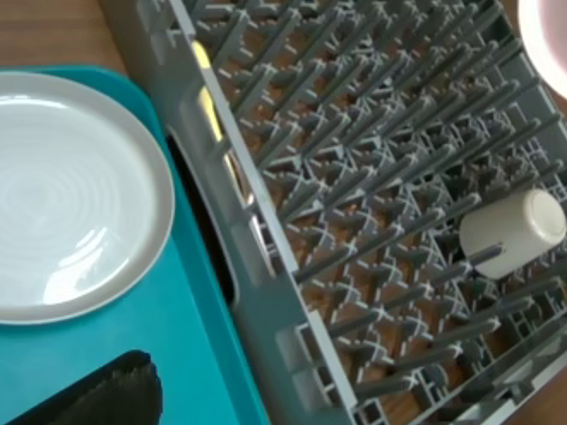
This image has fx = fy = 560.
How far is the spot at (83, 19) from me, looking through this camera?
a. 2.403 meters
b. 0.504 meters
c. 1.428 meters
d. 0.848 meters
Answer:
b
Straight-line distance, the spot at (148, 119) to the spot at (240, 67)?
a. 0.227 meters
b. 0.120 meters
c. 0.432 meters
d. 0.063 meters
Answer:
b
What is the depth value of the spot at (403, 204)?
a. 1.896 meters
b. 0.554 meters
c. 1.025 meters
d. 0.300 meters
Answer:
b
Q: distance between the spot at (110, 213) and the spot at (360, 329)?
a. 0.415 meters
b. 0.226 meters
Answer:
b
Is the spot at (77, 201) nearer to the point the photo was taken from than the spot at (240, 67)?
a. Yes
b. No
Answer:
a
The spot at (110, 213) is less than 0.2 meters from camera, true?
a. No
b. Yes
Answer:
a
What's the distance from my viewpoint to the spot at (148, 119)?
a. 2.092 meters
b. 0.475 meters
c. 0.997 meters
d. 0.227 meters
Answer:
b
Estimate the true distance between the spot at (403, 204) and the spot at (77, 201).
a. 0.585 meters
b. 0.295 meters
Answer:
b
